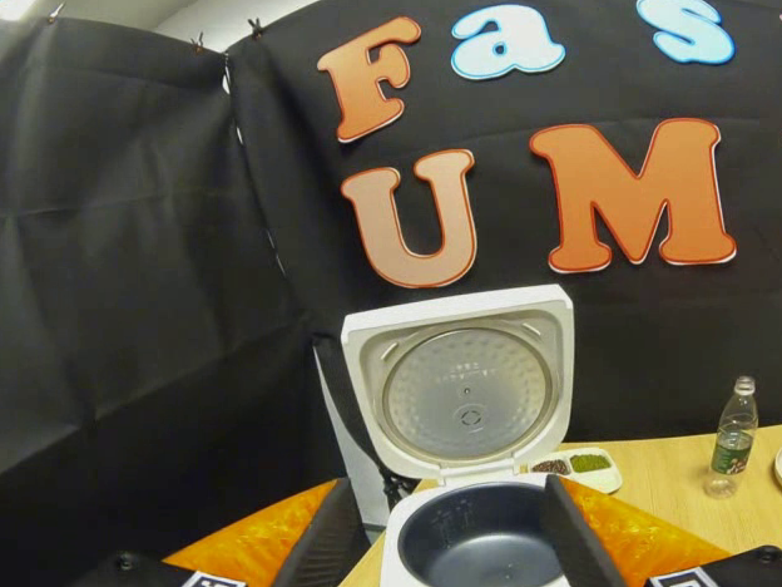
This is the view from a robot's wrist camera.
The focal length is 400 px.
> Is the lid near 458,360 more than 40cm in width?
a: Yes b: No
b
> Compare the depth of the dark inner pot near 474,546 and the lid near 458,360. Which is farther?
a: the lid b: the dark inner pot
b
